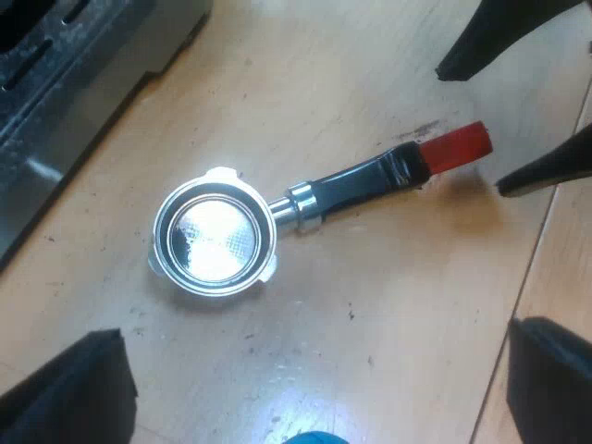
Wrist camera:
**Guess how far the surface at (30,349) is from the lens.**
That's 0.275 metres.

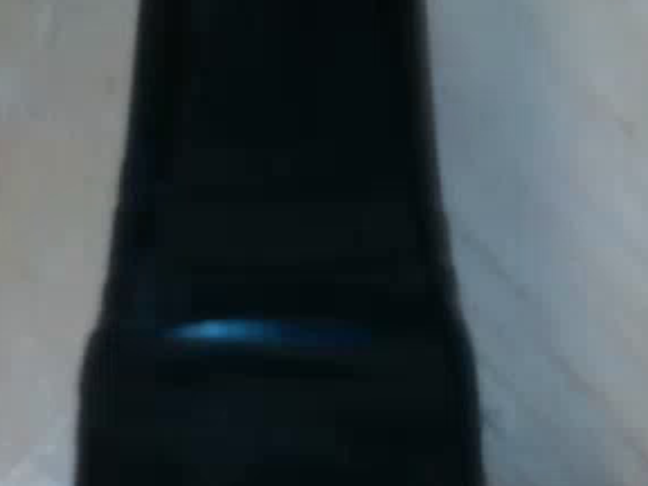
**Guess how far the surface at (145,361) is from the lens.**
That's 0.089 metres.

